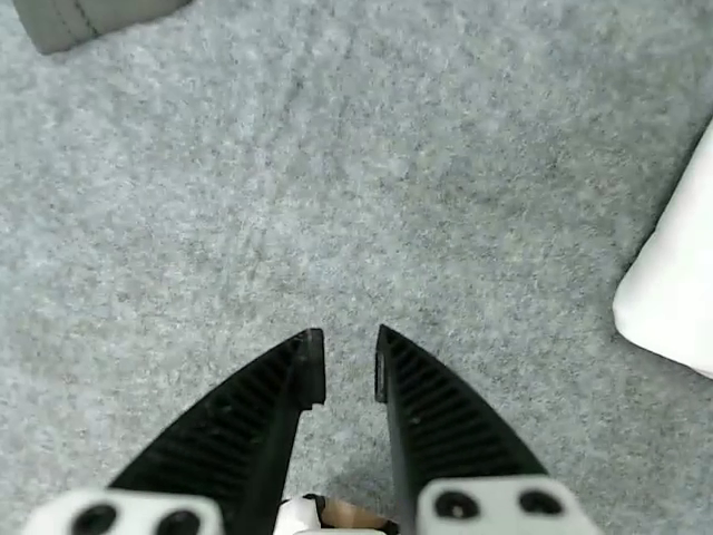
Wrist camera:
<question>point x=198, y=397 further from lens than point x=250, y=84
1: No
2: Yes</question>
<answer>2</answer>
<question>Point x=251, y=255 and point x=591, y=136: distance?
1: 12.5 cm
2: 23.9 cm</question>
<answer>1</answer>
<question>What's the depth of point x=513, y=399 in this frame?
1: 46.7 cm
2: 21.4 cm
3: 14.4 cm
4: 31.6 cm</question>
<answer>2</answer>
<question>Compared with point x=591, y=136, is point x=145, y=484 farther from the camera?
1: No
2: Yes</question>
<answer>1</answer>
